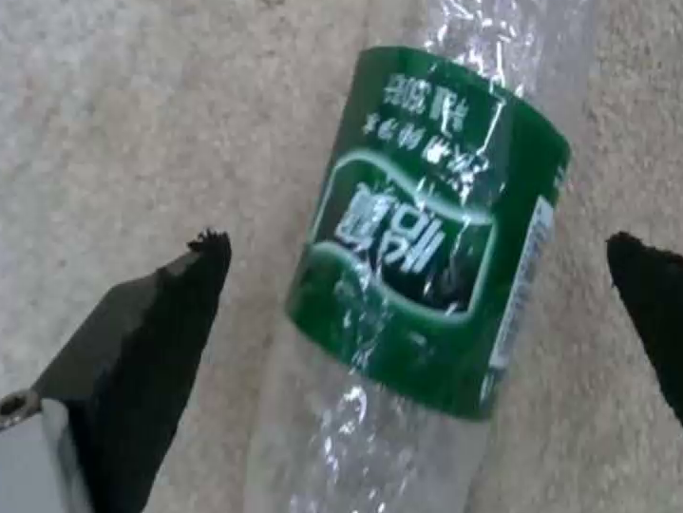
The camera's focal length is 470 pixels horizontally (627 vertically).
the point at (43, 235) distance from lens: 15 centimeters
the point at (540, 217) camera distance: 9 centimeters
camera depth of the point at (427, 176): 9 centimeters
